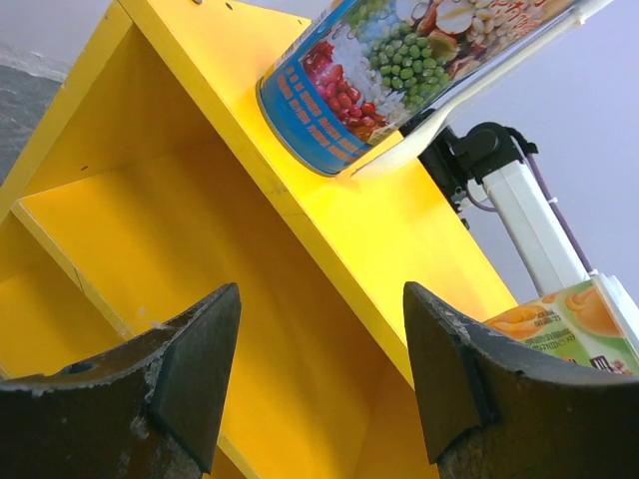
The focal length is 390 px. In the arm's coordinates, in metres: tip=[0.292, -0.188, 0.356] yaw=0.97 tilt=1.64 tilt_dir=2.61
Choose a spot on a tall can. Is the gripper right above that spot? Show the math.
Tall can: at (373, 62)
Going straight down, the gripper lands at: (125, 407)
Offset right in the picture ≈ -0.025 m (measured parallel to the ground, though from here the point appears right of the landing spot)
Offset up in the picture ≈ 0.072 m
Picture right, in the arm's axes = (cos(yaw), sin(yaw)) = (cos(0.97), sin(0.97)) = (0.565, 0.825)
Picture up, in the arm's axes = (-sin(yaw), cos(yaw)) = (-0.825, 0.565)
Move = offset right × picture right + offset up × picture up = -0.025 × (0.565, 0.825) + 0.072 × (-0.825, 0.565) = (-0.074, 0.020) m
Target = tip + move = (0.292, -0.188) + (-0.074, 0.020) = (0.218, -0.168) m
Length of the move = √((-0.074)² + 0.020²) = 0.077 m
Lined up (within 0.02 m)? 0.077 ≥ 0.02, so no
